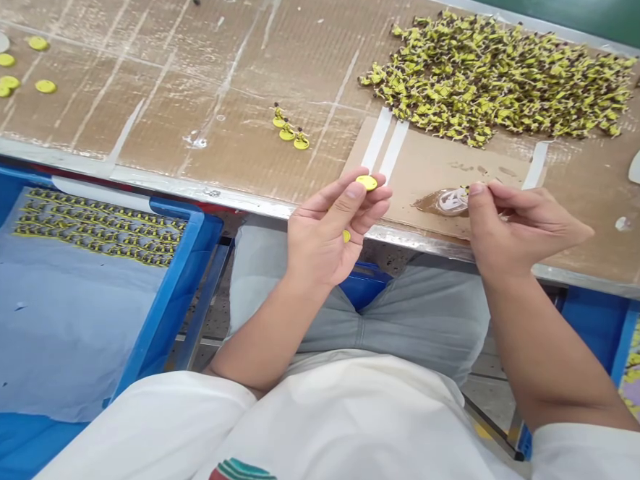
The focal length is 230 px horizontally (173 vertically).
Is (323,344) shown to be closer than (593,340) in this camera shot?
Yes

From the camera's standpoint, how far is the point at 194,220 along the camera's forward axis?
373 mm

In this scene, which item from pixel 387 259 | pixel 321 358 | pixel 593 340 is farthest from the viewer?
pixel 387 259

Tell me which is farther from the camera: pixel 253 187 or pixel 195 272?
pixel 195 272

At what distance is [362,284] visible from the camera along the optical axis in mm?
573

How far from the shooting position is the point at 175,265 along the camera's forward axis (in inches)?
14.52

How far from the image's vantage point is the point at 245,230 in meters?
0.406

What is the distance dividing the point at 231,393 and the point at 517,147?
0.498 m

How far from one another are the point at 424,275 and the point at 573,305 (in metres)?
0.396

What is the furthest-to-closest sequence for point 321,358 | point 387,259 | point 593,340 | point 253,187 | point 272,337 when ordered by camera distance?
point 387,259 > point 593,340 > point 321,358 > point 253,187 > point 272,337

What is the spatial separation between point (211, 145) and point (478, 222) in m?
0.305

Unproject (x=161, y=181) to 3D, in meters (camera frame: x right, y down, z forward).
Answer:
(-0.179, -0.088, 0.264)

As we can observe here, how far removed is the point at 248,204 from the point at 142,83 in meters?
0.215

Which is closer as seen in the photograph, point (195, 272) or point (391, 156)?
point (391, 156)

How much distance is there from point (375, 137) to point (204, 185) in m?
0.213

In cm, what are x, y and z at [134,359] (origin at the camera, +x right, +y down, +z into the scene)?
(-28.6, 24.4, 35.9)

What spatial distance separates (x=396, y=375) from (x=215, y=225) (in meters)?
0.448

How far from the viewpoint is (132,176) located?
26.3cm

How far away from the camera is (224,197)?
266 millimetres

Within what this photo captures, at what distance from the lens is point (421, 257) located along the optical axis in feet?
1.536

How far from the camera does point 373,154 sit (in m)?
0.267

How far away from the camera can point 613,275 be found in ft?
0.889

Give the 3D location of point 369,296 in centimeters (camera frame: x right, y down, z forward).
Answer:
(13.1, 19.6, 59.0)
